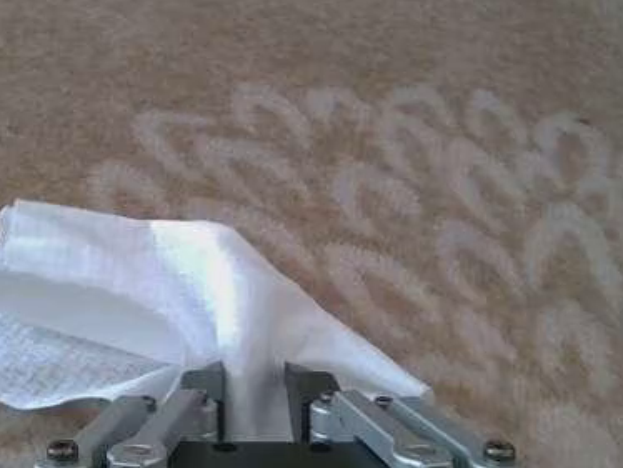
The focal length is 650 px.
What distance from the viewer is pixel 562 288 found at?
29.1cm

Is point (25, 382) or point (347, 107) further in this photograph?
point (347, 107)

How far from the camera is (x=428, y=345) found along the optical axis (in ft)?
0.832

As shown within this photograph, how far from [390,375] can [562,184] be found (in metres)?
0.180

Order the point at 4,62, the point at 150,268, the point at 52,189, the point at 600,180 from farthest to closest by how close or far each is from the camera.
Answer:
the point at 600,180, the point at 4,62, the point at 52,189, the point at 150,268

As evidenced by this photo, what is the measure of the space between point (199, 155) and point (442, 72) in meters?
0.174

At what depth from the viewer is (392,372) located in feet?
0.709

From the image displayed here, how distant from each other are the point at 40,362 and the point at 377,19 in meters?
0.326

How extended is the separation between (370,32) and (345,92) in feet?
0.252

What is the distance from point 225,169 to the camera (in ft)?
0.985

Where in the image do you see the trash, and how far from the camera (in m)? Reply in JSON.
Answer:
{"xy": [137, 292], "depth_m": 0.216}

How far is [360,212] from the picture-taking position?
0.981 ft

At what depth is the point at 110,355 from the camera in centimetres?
20.9

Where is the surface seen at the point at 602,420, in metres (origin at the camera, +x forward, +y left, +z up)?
(0.247, -0.103, -0.067)

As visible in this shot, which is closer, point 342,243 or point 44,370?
point 44,370

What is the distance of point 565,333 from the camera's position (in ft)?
0.897

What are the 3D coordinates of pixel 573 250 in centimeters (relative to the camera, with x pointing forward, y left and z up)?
(31.1, -11.7, -0.8)

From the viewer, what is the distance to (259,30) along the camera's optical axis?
0.396m
